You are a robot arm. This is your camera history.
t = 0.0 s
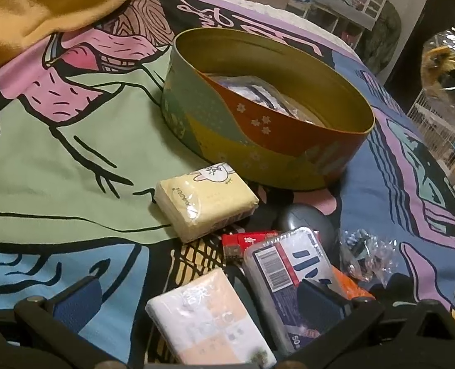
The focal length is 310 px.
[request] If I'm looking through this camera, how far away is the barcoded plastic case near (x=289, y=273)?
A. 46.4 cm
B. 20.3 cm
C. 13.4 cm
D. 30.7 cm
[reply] B
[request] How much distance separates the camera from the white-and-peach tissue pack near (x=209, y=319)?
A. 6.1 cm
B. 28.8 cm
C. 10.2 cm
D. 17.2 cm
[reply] D
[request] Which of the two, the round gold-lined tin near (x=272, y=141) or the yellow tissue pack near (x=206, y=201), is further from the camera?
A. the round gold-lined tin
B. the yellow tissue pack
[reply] A
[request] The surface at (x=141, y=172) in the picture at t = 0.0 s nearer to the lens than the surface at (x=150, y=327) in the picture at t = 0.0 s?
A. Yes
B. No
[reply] B
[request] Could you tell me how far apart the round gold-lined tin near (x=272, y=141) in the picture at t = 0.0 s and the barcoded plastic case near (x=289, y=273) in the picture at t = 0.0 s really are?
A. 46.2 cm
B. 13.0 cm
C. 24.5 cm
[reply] B
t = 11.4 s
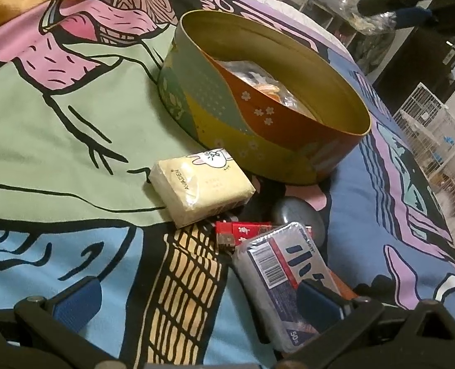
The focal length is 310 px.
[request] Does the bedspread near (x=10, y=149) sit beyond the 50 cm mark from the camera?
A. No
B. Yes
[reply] A
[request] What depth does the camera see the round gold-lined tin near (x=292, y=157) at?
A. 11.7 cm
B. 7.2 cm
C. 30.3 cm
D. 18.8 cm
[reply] C
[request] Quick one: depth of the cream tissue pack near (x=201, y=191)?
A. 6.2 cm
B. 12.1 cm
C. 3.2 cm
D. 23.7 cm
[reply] D
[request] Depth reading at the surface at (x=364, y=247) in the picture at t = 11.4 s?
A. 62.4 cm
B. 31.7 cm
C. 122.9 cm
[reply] B
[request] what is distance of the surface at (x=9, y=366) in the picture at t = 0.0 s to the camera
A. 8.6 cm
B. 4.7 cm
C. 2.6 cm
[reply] B
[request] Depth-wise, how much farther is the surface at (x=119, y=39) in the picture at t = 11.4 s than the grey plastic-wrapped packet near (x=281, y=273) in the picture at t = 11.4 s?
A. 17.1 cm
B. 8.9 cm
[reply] A
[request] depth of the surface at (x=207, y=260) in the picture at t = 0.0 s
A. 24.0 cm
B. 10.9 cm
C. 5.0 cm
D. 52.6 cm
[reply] A
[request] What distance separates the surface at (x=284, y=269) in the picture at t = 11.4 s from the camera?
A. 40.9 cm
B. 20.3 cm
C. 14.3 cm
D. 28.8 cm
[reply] B
